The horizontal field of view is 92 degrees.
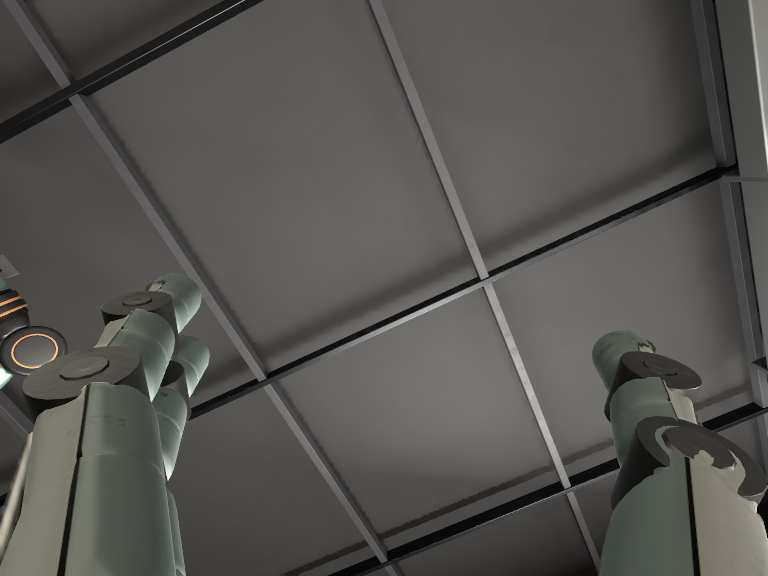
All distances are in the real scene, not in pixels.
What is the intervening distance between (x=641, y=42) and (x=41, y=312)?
67.54 inches

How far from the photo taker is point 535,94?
0.929 meters

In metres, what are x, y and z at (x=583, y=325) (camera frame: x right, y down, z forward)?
(0.613, 0.115, 1.136)

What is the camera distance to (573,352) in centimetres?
116.2

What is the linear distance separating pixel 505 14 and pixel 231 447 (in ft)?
4.693

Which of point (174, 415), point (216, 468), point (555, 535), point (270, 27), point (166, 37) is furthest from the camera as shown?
point (555, 535)

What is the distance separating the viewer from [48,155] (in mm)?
901

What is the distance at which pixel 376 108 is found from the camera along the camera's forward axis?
0.916 metres

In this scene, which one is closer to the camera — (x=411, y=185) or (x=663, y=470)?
(x=663, y=470)

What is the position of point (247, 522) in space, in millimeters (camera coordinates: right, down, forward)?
(-475, 816, 1287)

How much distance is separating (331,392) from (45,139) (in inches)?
38.56

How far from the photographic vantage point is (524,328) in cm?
112.6

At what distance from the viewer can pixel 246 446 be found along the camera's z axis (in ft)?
3.910

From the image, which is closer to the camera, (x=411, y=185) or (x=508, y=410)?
(x=411, y=185)

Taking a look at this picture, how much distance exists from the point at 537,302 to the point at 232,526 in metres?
1.275

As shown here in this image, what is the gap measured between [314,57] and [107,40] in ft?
1.523

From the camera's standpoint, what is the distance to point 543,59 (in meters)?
0.906

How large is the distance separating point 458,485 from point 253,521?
0.726 m

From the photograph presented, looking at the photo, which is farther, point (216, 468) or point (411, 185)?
point (216, 468)

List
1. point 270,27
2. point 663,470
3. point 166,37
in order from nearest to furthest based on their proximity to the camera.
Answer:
point 663,470, point 166,37, point 270,27

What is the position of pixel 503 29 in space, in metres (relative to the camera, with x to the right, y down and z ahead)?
(0.285, -0.616, 0.881)

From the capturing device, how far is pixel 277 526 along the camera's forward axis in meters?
1.301

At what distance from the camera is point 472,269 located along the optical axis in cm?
105.8
